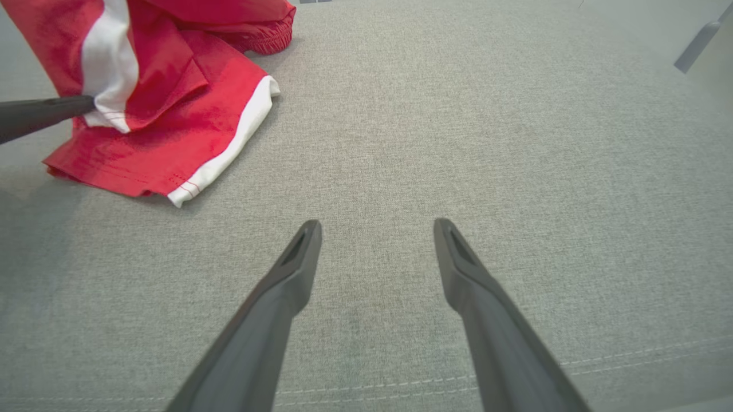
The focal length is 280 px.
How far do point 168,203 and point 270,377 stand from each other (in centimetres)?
17.5

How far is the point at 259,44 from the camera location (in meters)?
0.268

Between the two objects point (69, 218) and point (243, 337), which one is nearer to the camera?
point (243, 337)

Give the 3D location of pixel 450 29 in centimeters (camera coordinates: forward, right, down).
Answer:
(30.9, 9.4, -19.5)

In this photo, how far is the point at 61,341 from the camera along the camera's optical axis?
0.157m

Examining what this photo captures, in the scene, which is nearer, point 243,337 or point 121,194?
point 243,337

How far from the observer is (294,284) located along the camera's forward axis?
7.9 cm

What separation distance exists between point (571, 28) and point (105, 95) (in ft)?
1.488

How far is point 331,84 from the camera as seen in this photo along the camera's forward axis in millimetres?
250

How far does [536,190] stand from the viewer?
0.193m

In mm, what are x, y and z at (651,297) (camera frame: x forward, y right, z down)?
(161, 171, 56)

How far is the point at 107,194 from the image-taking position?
0.195 m

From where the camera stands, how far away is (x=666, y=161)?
0.204m

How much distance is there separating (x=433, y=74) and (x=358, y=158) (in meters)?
0.121

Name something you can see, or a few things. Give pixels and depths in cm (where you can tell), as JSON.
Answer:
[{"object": "grey bar", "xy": [694, 46]}, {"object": "garment", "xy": [171, 131], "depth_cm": 20.9}, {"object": "grey cushion", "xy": [458, 143], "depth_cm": 21.2}]

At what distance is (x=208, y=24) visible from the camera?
0.232 m

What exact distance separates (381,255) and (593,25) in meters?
0.389

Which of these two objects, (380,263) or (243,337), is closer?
(243,337)
